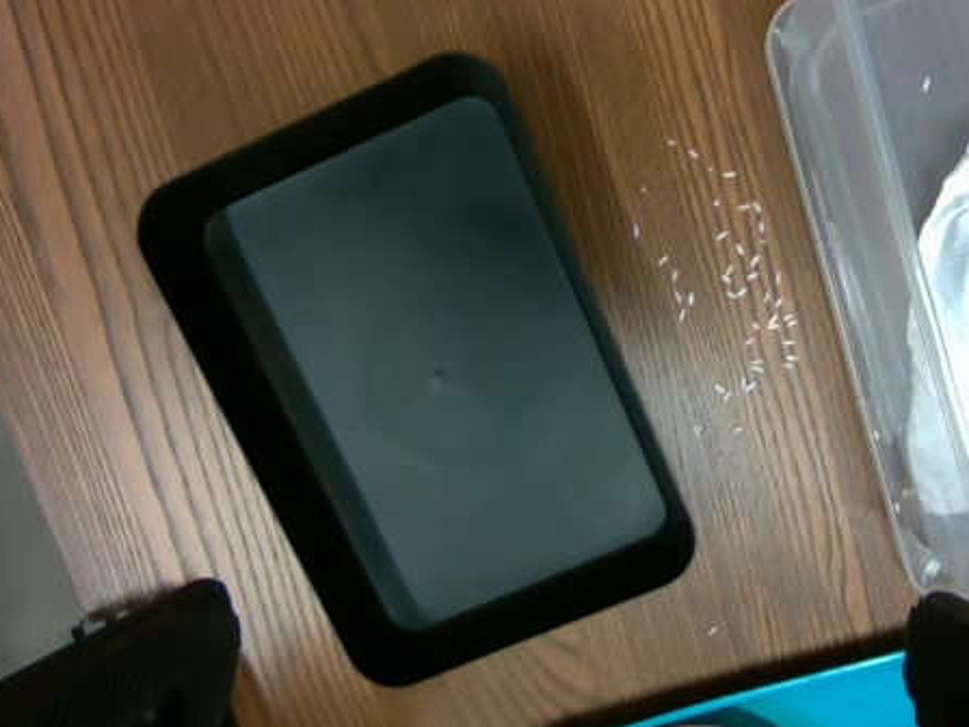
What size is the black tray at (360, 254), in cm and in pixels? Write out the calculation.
True span ≈ 28.6 cm
Opposite edges: (303, 120), (524, 637)
Span in pixels = √((524 − 303)² + (637 − 120)²) = 562 px
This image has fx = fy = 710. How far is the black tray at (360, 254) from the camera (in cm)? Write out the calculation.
Distance from the camera = focal length × true span ÷ span in pixels = 710 × 28.6 ÷ 562 = 36.1 cm
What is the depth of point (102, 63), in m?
0.35
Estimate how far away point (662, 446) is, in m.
0.38
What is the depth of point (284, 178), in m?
0.36
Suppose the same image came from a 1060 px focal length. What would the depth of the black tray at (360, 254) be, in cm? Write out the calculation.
Distance from the camera = focal length × true span ÷ span in pixels = 1060 × 28.6 ÷ 562 = 53.9 cm
